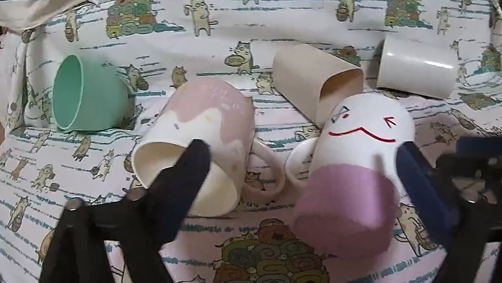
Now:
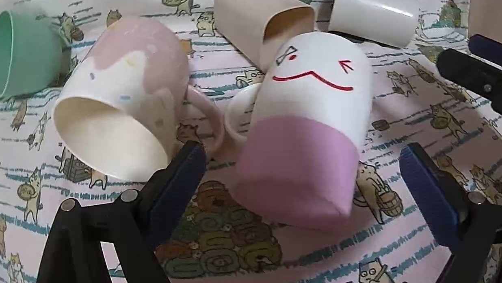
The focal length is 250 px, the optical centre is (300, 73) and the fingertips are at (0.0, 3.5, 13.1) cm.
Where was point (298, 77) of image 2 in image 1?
[350, 133]
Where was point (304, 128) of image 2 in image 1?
[354, 174]
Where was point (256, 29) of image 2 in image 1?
[313, 90]
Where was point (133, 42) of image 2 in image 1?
[209, 100]
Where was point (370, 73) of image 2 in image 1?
[411, 127]
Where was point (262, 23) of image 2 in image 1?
[318, 85]
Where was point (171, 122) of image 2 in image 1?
[242, 168]
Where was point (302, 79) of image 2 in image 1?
[353, 134]
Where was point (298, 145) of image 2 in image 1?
[348, 188]
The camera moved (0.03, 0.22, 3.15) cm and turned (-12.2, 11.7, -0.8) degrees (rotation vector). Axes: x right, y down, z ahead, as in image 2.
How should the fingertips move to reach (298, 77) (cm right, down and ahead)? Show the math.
Same point in image 1: (350, 133)
Lens distortion: small
Corrected for the turn = (350, 133) rotated by (12.2, -11.7, 0.8) degrees = (297, 78)
Shift in x = 297 - 298 = -1 px, too small to triangulate
Estimated depth ≈ 13.6 cm
Right of the camera = (x - centre x) · depth / focal length = (298 - 300) · 13.6 / 250 = -0.1 cm
Down from the camera = (y - centre y) · depth / focal length = (77 - 73) · 13.6 / 250 = 0.2 cm
From the fingertips = (right, down, depth) - fingertips = (-0.1, 0.2, 13.6) - (0.0, 3.5, 13.1) = (-0.1, -3.3, 0.5) cm
Would closing now pinch that exact spot? no
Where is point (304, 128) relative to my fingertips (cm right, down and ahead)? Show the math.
Same point in image 1: (354, 174)
Lens distortion: too large to triangulate
Estimated depth ≈ 11.5 cm
Right of the camera = (x - centre x) · depth / focal length = (304 - 300) · 11.5 / 250 = 0.2 cm
Down from the camera = (y - centre y) · depth / focal length = (128 - 73) · 11.5 / 250 = 2.5 cm
From the fingertips = (right, down, depth) - fingertips = (0.2, 2.5, 11.5) - (0.0, 3.5, 13.1) = (0.2, -1.0, -1.6) cm
Would closing now pinch that exact spot? maybe
